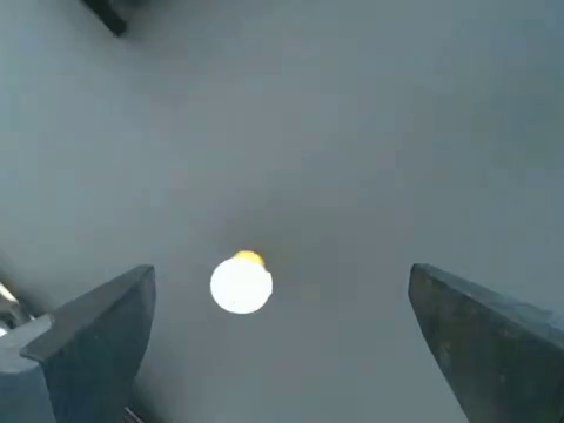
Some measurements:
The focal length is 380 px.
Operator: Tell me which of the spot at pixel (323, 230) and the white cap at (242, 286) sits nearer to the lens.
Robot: The white cap at (242, 286)
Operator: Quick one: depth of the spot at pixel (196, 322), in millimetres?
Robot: Approximately 244 mm
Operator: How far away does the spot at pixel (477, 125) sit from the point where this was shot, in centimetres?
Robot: Approximately 25.3 cm
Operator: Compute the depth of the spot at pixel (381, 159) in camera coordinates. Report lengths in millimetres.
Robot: Approximately 250 mm
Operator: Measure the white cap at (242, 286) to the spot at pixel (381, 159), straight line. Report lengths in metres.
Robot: Approximately 0.126 m
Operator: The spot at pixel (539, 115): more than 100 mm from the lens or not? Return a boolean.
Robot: True
